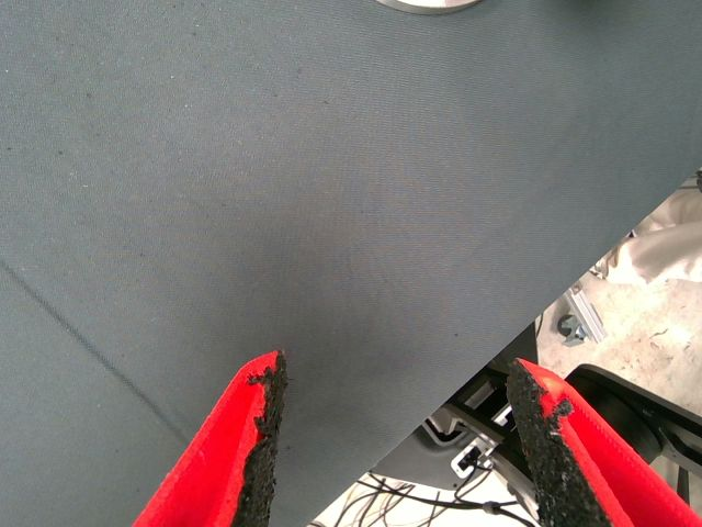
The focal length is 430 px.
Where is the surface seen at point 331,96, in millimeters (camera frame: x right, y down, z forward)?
(-12, -81, 201)

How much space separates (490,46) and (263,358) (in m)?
0.213

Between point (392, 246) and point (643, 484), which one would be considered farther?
point (392, 246)

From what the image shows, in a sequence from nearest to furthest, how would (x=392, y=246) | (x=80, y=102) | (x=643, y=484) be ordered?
(x=643, y=484)
(x=80, y=102)
(x=392, y=246)

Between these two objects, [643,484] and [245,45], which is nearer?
[643,484]

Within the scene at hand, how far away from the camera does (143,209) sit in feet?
0.597

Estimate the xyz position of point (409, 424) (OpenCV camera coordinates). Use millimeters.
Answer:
(29, 87, 237)

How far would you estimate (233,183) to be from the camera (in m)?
0.192

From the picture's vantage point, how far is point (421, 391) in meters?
0.237

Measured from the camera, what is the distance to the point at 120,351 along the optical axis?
0.609 feet

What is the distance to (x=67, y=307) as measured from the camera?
177mm

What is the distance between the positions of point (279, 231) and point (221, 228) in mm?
26

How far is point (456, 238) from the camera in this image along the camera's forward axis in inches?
9.12

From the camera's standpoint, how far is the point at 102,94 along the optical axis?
0.565ft

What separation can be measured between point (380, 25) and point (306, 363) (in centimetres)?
16.9

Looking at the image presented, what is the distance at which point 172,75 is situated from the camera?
17.9 centimetres

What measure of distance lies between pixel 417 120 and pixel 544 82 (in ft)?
0.269

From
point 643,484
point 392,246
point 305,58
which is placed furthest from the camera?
point 392,246

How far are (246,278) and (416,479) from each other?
2.654 ft

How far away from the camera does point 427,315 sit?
232 millimetres

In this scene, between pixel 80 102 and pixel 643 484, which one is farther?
pixel 80 102

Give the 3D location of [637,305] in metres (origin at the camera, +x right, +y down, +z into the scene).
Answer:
(0.871, 0.118, 1.317)

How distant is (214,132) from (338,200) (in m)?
0.064
